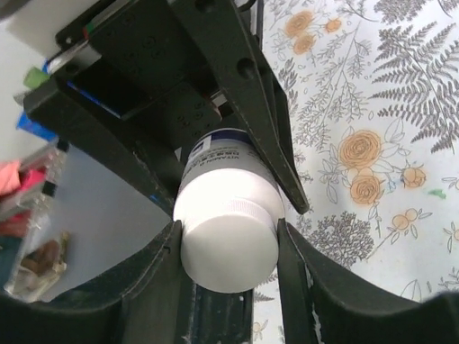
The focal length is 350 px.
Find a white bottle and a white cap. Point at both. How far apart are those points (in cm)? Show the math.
White bottle: pixel (229, 209), depth ≈ 13.2 cm
White cap: pixel (229, 248), depth ≈ 13.6 cm
Difference across the image ≈ 1.5 cm
Depth difference = 13.6 − 13.2 = 0.4 cm
Distance = √(difference across the image² + depth difference²) = √(1.5² + 0.4²) = 1.6 cm
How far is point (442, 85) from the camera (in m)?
0.30
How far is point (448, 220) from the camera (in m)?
0.26
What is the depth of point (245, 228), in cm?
13.3
